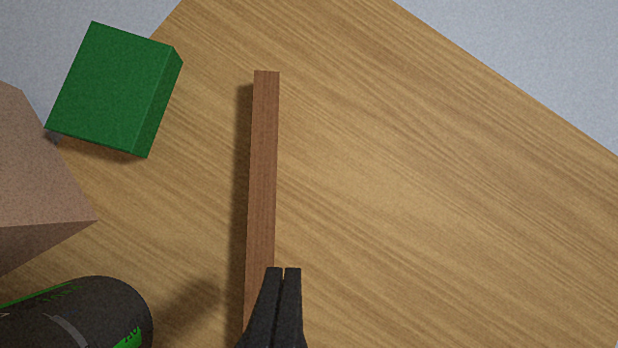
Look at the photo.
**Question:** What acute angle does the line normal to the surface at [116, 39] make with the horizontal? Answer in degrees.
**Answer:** 90

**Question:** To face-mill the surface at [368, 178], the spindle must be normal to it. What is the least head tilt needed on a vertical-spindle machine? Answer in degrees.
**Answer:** 0

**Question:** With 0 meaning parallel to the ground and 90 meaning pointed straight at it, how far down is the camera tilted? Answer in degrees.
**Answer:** 80

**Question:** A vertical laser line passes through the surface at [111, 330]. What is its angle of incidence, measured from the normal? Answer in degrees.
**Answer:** 90

